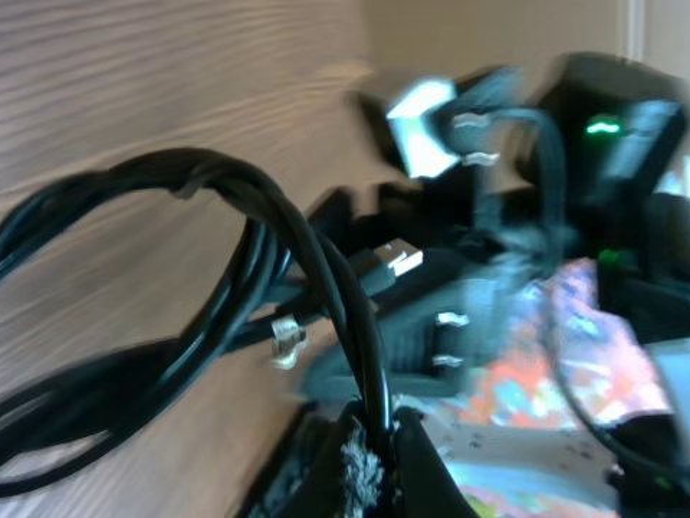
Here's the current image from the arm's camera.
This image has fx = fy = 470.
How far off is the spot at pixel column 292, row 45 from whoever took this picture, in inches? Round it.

24 in.

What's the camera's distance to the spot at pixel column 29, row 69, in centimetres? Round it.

33 cm from the camera.

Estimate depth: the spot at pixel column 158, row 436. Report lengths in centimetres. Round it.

It's 41 cm away.

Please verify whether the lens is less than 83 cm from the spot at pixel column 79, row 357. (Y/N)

Y.

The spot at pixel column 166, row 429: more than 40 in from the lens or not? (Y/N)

N.

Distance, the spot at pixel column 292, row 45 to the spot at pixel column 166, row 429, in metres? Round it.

About 0.48 m.

